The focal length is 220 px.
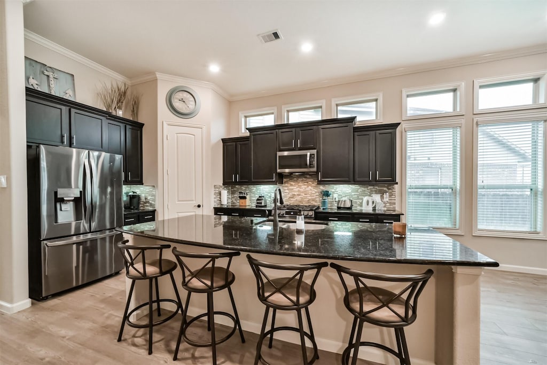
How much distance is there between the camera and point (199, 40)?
10.5 ft

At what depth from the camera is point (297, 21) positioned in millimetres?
2805

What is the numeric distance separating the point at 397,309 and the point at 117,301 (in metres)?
2.94

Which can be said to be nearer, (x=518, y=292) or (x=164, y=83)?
(x=518, y=292)

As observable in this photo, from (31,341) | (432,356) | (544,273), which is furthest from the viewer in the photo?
(544,273)

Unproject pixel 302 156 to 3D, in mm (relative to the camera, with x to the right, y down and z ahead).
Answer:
(559, -492, 4305)

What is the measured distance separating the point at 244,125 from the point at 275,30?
251 centimetres

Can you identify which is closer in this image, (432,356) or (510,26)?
(432,356)

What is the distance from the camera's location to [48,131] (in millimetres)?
2914

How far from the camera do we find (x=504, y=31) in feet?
9.93

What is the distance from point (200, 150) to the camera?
14.8 feet

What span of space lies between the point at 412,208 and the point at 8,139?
564 cm

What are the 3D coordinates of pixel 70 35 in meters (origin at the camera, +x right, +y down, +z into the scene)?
(-2.83, -2.05, 3.13)

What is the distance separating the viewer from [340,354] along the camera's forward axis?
1749mm

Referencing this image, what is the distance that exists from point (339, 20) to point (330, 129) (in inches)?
67.8

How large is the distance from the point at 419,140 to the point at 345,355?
3755mm

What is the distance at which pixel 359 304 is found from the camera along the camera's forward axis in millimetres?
1277

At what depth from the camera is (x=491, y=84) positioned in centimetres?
362

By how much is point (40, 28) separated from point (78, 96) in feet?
3.07

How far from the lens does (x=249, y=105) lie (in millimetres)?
5164

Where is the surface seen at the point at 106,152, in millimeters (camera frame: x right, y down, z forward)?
(-2746, -501, 3688)

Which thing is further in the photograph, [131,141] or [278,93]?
[278,93]

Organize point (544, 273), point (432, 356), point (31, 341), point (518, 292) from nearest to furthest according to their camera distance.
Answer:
point (432, 356)
point (31, 341)
point (518, 292)
point (544, 273)
